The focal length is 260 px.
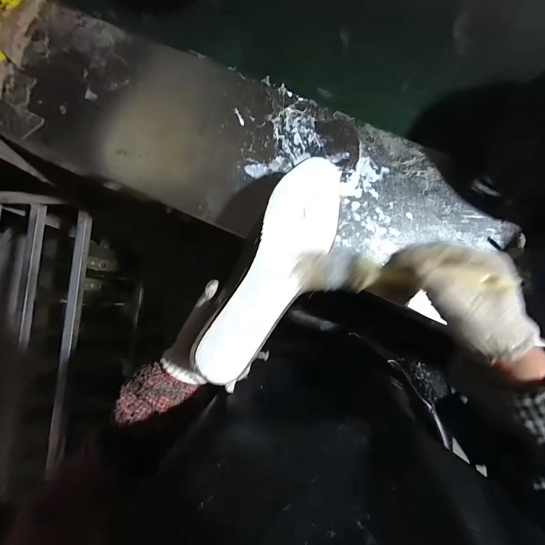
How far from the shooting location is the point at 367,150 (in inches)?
14.06

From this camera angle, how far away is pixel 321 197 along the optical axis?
0.931ft

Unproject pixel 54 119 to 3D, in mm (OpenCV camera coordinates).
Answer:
(-306, -214, 363)

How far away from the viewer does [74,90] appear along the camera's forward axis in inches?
14.48

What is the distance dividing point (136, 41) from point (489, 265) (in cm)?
53.9

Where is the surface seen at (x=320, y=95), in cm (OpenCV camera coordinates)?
(7.4, -27.5, 40.2)

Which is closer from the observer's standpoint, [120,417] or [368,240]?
[120,417]

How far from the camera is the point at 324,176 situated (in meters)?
0.291

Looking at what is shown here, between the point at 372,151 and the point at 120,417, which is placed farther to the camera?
the point at 372,151

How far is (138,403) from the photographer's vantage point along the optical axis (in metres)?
0.288

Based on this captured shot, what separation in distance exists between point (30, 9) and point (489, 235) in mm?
729

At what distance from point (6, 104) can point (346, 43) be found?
498mm

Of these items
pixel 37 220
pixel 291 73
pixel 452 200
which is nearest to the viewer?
pixel 452 200

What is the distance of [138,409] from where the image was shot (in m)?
0.284

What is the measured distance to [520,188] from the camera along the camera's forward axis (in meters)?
0.338

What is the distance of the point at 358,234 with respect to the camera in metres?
0.339

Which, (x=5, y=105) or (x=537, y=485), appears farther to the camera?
(x=5, y=105)

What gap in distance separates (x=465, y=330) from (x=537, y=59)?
435 mm

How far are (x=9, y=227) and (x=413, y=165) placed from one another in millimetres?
833

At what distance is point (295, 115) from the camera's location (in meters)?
0.363

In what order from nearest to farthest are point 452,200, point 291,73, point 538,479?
point 538,479 → point 452,200 → point 291,73

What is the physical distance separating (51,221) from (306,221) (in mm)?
783

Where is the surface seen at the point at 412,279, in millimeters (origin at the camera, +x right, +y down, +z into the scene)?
(118, 6, 218)
